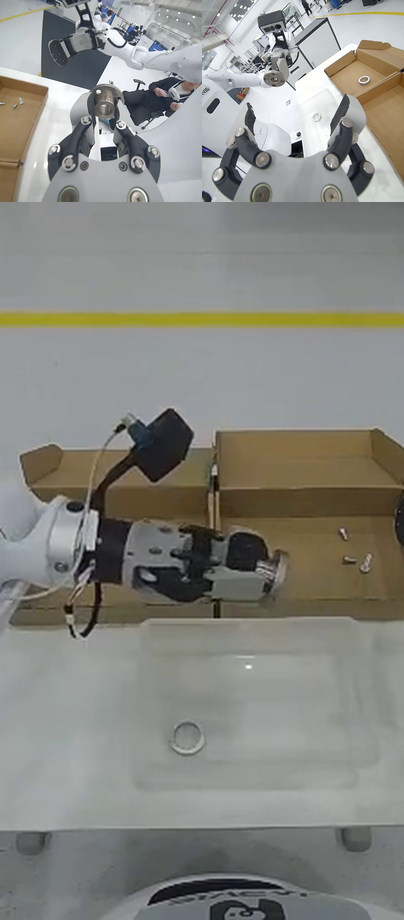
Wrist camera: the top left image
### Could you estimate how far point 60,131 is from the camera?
16.1 in

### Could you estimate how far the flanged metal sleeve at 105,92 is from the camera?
4.8 in

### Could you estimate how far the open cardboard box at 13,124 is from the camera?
13.7 in

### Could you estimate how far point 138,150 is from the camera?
2.6 in

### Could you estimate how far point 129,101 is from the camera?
47.9 in

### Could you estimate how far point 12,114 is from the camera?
14.5 in

